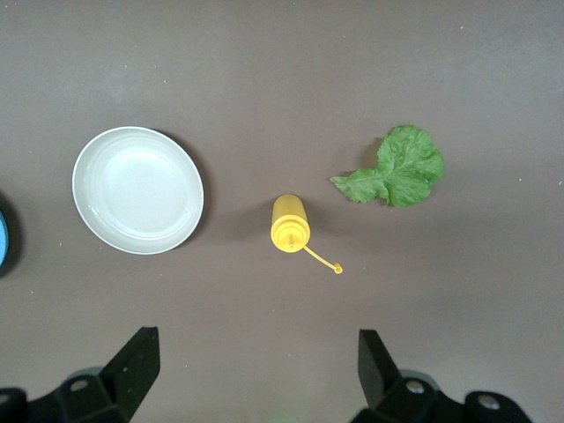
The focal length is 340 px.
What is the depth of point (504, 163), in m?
0.528
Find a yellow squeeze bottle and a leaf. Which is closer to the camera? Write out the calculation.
Yellow squeeze bottle: pixel (291, 233), depth ≈ 39.9 cm
Leaf: pixel (406, 174), depth ≈ 52.1 cm
Comparison: 39.9 < 52.1
Closer to the camera: yellow squeeze bottle
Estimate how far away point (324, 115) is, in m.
0.509
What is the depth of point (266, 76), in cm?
49.5
